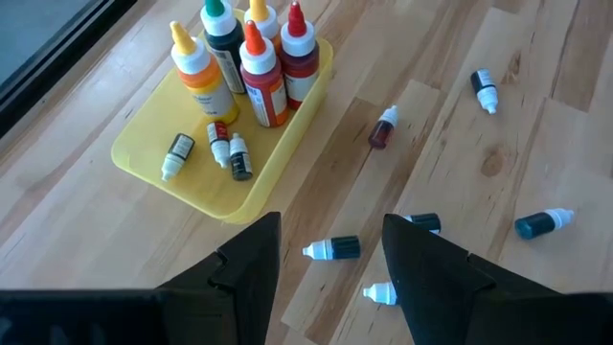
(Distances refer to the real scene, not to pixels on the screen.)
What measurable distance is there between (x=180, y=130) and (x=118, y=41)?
16.8cm

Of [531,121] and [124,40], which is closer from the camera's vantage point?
[531,121]

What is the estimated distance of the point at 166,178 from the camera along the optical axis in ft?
0.991

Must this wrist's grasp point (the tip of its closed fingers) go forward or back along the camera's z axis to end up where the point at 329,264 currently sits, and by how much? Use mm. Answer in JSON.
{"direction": "forward", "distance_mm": 168}

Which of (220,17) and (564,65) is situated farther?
(564,65)

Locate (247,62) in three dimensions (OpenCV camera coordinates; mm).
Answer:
(-49, -90, 248)

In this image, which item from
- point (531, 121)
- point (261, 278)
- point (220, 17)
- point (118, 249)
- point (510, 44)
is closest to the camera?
point (261, 278)

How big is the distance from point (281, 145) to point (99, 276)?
8.13 inches

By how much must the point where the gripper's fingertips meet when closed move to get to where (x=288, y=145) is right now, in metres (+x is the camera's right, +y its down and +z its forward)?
(-0.028, -0.047, 0.177)

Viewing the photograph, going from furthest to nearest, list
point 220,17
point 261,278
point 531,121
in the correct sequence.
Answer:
point 531,121 > point 220,17 > point 261,278

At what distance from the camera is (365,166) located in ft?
1.016

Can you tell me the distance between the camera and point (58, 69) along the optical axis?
0.365 metres

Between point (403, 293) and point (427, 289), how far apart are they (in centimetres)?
1.5

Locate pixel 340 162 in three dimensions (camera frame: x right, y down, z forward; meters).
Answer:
(0.032, -0.013, 0.312)

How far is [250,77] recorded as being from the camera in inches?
10.18

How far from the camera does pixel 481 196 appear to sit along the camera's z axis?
0.294 metres

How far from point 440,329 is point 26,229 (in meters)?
0.382

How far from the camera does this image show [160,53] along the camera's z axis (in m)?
0.373

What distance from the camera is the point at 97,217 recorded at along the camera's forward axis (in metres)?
0.302

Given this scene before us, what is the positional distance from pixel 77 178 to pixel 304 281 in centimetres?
25.6

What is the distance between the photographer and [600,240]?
27.5cm

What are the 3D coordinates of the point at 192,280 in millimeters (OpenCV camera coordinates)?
(-23, 20, 60)

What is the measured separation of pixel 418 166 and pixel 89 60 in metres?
0.402

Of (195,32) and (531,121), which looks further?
(195,32)

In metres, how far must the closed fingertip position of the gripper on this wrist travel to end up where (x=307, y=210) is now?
0.187

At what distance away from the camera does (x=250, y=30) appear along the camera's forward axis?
23.3 centimetres

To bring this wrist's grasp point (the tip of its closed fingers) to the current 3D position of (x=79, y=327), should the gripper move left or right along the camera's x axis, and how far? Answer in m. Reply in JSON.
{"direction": "left", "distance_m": 0.036}
